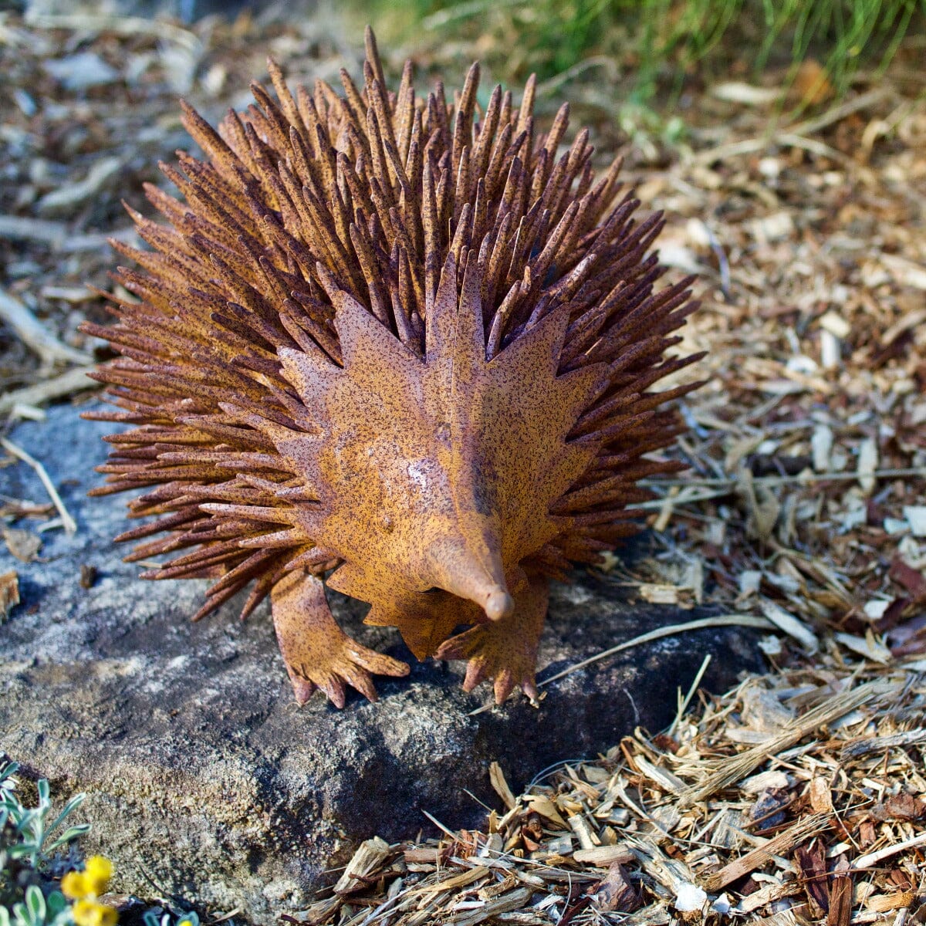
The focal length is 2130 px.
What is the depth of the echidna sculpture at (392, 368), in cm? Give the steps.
Endpoints: (371, 33), (371, 698)
Physical size ~ 28.8 cm
Size in pixels = 698 - 33 = 665 px
Distance = focal length * physical size / size in pixels = 2130 * 28.8 / 665 = 92.2 cm
